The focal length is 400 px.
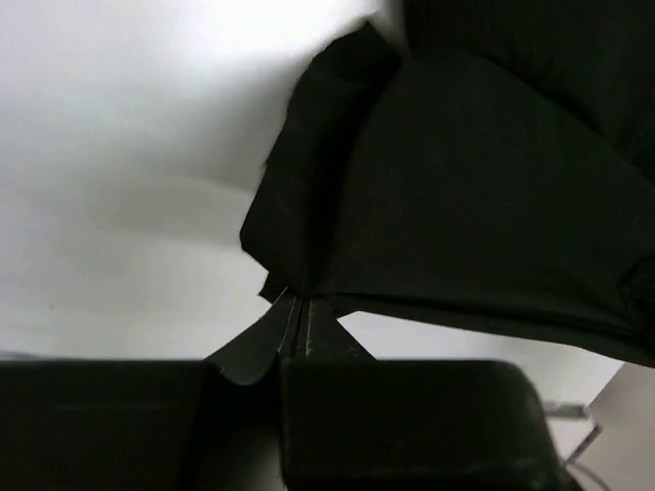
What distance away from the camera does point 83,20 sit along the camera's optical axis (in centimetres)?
23.0

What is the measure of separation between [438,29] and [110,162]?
24.7cm

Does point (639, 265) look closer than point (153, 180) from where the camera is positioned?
No

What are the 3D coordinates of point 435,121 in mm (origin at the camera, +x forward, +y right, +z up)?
(301, 87, 96)

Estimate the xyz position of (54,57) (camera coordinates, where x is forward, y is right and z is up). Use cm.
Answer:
(23.3, -15.6, 11.3)

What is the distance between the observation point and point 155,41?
24.7 cm

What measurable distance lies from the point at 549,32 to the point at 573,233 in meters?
0.169

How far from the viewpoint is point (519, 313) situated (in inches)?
13.94

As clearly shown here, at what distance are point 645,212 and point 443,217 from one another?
195 millimetres

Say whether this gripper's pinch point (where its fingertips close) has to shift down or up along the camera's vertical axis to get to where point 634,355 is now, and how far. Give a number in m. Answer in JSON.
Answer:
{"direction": "down", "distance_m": 0.086}

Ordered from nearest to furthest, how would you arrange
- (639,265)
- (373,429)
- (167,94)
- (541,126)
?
(373,429)
(167,94)
(541,126)
(639,265)

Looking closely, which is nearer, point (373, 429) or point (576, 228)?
point (373, 429)

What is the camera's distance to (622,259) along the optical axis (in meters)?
0.370

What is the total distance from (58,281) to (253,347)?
27.2 centimetres

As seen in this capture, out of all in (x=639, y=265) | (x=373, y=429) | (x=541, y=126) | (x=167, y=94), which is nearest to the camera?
(x=373, y=429)

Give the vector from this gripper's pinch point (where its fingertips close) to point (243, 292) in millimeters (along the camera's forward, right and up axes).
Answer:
(205, -62, -21)

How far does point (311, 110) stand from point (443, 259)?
15.6 centimetres

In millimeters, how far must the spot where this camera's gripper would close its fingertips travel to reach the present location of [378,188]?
169

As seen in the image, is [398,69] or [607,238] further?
[607,238]

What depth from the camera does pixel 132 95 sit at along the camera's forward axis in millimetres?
256

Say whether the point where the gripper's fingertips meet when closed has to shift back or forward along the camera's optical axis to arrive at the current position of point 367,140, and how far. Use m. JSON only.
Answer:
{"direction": "forward", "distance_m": 0.144}

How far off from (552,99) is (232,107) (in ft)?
0.811

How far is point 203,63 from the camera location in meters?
0.262

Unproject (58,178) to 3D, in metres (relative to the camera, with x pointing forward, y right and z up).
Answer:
(0.263, -0.172, 0.047)

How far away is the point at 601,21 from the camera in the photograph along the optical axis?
0.288 m

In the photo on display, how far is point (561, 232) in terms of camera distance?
1.154 ft

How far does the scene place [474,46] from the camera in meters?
0.288
